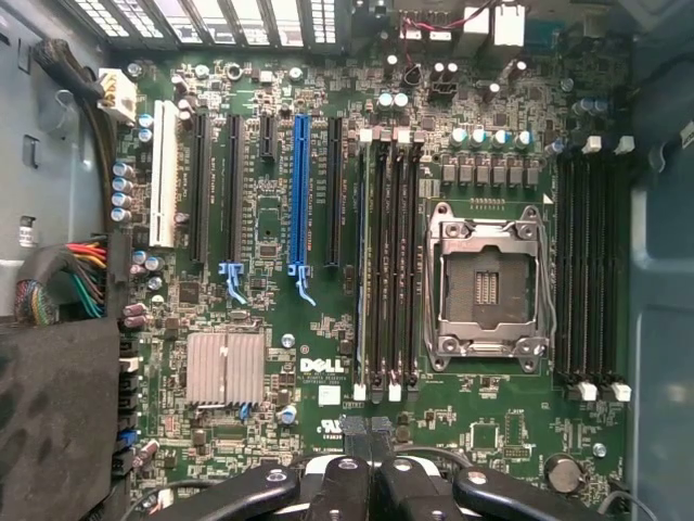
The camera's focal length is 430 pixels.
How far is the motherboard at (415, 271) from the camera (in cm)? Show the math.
Physical size ≈ 30.4 cm
Edges: (133, 267), (626, 275)
Size in the image = √((626 - 133)² + (275 - 267)²) = 493 px
Distance from the camera = focal length · physical size / size in the image = 430 · 30.4 / 493 = 26.5 cm
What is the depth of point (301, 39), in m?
0.252
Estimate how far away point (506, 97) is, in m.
0.269
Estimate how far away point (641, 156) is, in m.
0.261
